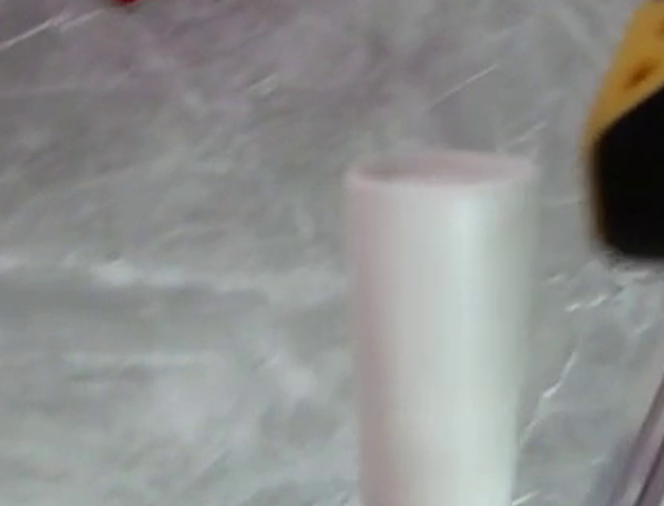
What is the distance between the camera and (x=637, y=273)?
0.41 metres

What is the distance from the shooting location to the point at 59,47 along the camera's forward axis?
0.28m

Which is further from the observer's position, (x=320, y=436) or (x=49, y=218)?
(x=320, y=436)

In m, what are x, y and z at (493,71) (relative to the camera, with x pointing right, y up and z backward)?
(0.081, 0.092, -0.403)

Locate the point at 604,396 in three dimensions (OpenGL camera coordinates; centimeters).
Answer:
(12.7, -6.8, -36.5)

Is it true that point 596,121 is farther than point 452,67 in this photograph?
No

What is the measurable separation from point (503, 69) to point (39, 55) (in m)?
0.24

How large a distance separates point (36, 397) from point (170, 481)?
50mm

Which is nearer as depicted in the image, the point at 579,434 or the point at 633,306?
the point at 579,434

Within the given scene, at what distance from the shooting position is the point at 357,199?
0.210ft

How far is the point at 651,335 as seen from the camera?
39.9cm

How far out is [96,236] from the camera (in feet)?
0.88

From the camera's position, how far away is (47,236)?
259 millimetres

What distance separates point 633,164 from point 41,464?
205mm

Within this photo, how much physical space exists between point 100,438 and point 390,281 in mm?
206

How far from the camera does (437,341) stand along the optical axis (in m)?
0.06

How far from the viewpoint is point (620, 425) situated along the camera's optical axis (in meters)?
0.36

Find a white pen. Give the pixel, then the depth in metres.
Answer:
[439, 417], 0.065 metres
